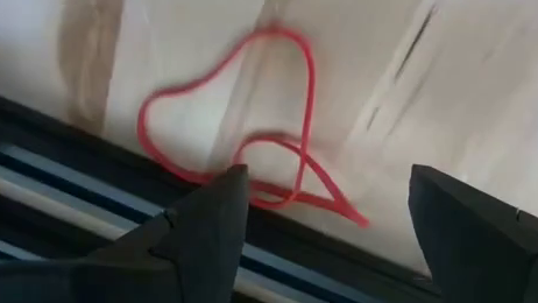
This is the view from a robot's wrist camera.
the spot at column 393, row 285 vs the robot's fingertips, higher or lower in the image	lower
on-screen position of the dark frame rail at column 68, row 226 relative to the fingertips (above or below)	below
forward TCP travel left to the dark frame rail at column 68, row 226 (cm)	4.5
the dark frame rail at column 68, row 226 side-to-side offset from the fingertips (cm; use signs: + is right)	-11.4
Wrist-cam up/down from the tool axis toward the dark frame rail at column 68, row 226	down
